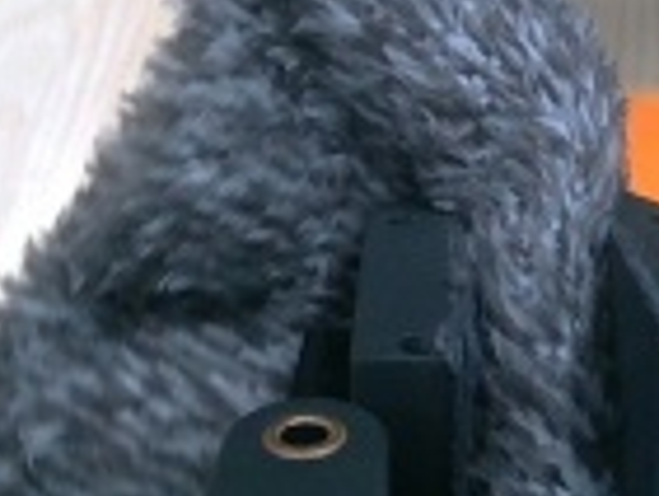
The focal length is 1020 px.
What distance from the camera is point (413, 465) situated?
0.077 m

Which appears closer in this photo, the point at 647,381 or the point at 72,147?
the point at 647,381

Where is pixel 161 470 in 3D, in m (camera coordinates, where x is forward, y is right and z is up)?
(0.090, -0.014, -0.019)

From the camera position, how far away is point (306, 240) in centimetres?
9.4

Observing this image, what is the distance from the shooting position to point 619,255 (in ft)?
0.288

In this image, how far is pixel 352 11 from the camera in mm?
88

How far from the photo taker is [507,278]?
8.9 centimetres

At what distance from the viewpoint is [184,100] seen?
0.309ft

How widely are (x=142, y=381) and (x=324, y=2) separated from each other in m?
0.037

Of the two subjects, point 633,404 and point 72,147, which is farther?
point 72,147

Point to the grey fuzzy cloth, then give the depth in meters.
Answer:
(376,67), 0.089 meters

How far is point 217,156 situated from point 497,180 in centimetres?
2.5

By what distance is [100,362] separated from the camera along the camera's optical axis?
93 mm

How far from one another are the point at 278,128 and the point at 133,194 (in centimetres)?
1.5

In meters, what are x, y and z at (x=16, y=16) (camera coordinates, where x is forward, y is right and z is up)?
(0.276, -0.082, 0.062)

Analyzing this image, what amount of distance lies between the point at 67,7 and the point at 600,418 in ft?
0.749

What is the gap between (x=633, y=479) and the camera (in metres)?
0.082
